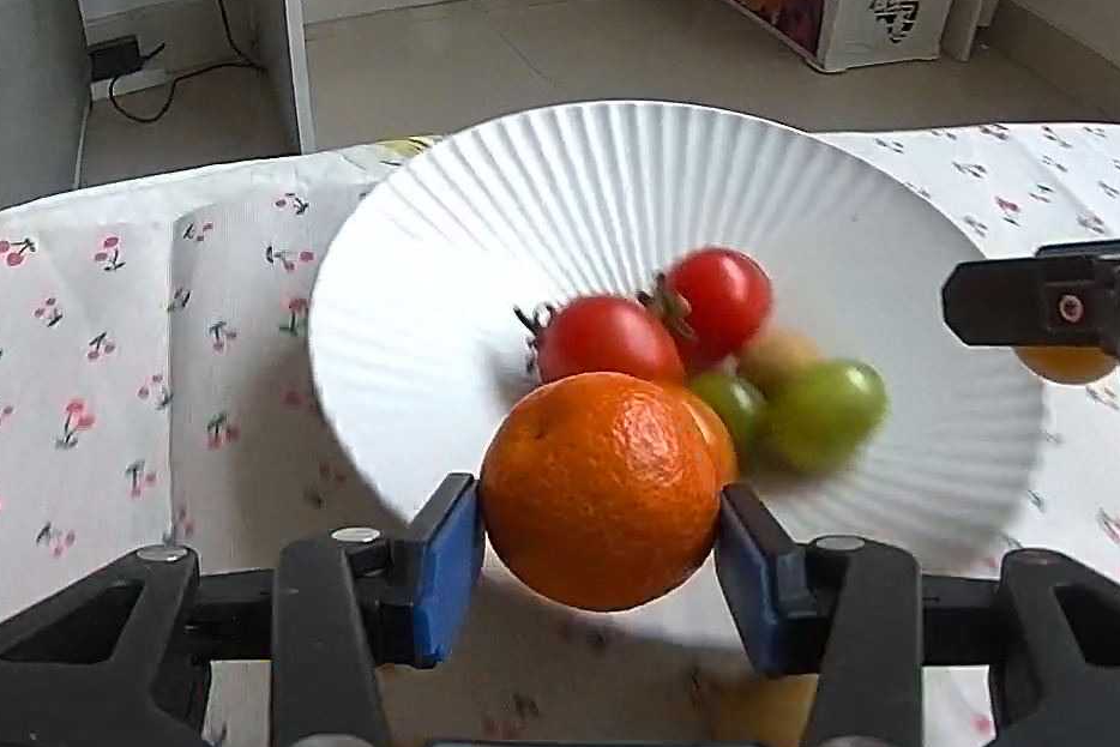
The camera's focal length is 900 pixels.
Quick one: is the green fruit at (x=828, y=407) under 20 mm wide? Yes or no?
No
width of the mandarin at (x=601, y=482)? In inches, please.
1.5 in
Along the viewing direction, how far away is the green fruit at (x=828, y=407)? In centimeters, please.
22.9 cm
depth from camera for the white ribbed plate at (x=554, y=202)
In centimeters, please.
30.1 cm
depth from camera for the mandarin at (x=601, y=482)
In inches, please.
5.3 in
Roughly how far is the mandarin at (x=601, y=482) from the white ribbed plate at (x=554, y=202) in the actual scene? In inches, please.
7.0 in
